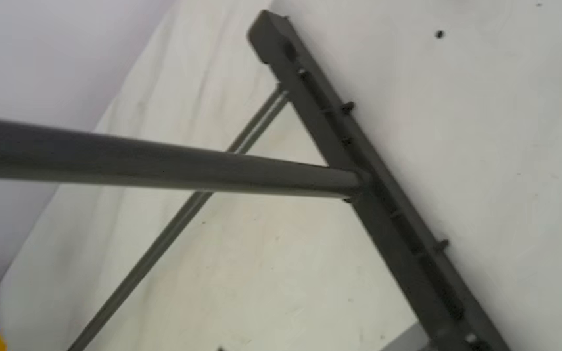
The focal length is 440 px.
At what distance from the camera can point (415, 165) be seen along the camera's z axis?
0.263 metres

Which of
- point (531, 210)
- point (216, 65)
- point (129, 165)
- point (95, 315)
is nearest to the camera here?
point (129, 165)

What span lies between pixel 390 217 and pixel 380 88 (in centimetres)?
8.4

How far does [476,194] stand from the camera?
236 mm

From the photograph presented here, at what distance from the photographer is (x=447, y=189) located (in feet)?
0.813

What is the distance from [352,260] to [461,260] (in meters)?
0.072

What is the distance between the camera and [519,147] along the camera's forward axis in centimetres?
22.2

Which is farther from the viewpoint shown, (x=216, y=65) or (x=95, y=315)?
(x=95, y=315)

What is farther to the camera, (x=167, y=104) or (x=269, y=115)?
(x=167, y=104)

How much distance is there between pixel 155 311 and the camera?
1.437 ft

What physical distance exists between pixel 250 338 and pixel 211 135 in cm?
16.3

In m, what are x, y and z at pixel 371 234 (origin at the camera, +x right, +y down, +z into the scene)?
(0.053, 0.030, 0.254)

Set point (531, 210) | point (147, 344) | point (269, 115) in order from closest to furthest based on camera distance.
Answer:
point (531, 210) → point (269, 115) → point (147, 344)

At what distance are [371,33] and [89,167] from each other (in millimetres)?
207

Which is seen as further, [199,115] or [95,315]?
[95,315]

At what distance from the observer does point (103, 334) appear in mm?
499

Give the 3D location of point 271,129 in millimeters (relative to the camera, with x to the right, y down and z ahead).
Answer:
(-6, -36, 350)

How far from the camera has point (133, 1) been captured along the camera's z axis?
1.565ft

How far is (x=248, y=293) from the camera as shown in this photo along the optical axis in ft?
1.166

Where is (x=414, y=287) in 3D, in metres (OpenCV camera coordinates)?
(0.070, 0.053, 0.232)

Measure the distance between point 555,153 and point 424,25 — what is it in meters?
0.106

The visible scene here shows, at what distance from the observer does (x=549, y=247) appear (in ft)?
0.691
